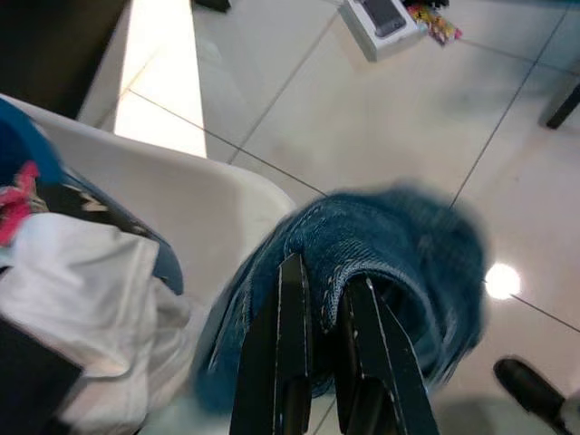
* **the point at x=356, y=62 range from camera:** 0.925 m
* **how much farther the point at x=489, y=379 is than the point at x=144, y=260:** 0.454 m
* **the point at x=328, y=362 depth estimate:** 0.088 m
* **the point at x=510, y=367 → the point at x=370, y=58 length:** 0.757 m
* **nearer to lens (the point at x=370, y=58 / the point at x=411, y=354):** the point at x=411, y=354
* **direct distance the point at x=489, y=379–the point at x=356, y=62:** 0.772 m
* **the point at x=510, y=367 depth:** 0.711 m
